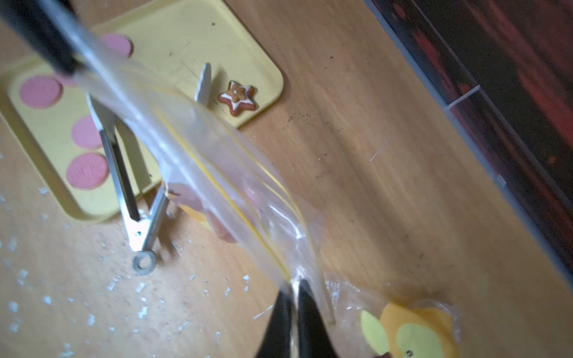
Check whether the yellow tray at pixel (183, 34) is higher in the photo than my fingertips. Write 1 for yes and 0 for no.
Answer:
1.
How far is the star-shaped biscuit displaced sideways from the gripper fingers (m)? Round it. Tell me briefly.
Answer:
For the star-shaped biscuit: 0.07 meters left.
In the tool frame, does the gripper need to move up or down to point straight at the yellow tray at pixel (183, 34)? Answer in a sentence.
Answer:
You'd move up.
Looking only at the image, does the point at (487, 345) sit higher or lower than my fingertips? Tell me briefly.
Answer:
The point at (487, 345) is lower in the image.
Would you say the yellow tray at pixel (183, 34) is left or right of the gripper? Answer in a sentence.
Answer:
I'm going with left.
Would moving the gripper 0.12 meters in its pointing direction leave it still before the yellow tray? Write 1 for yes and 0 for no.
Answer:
1
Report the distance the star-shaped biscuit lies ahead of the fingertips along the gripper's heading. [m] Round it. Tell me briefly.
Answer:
Approximately 0.23 meters.
